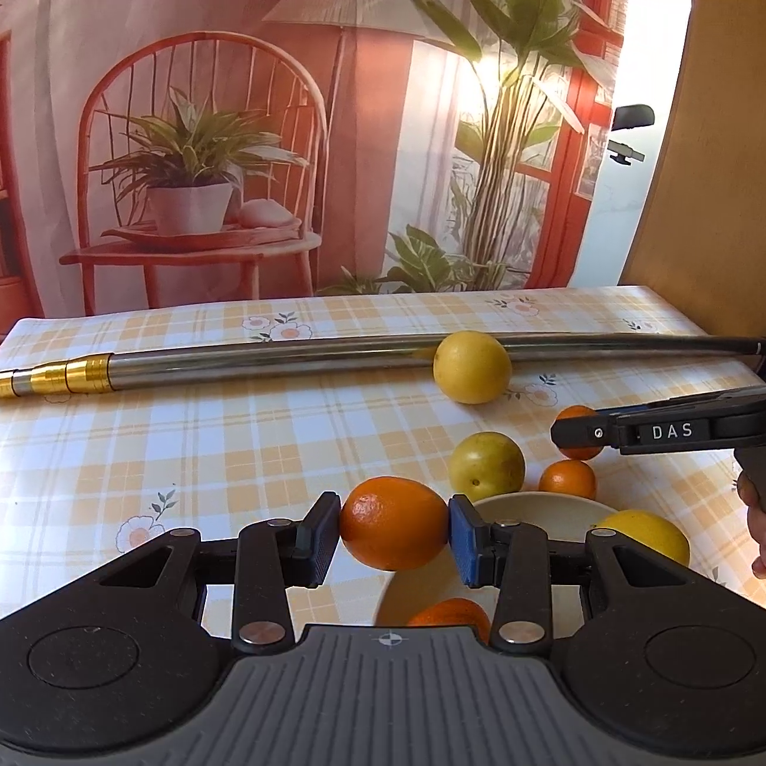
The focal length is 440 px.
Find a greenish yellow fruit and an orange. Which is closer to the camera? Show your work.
Greenish yellow fruit: at (486, 466), depth ≈ 24.3 cm
Orange: at (394, 522), depth ≈ 12.8 cm
Comparison: 12.8 < 24.3
Answer: orange
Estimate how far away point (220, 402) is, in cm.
30.9
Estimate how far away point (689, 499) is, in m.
0.28
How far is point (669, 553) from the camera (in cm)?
18.2
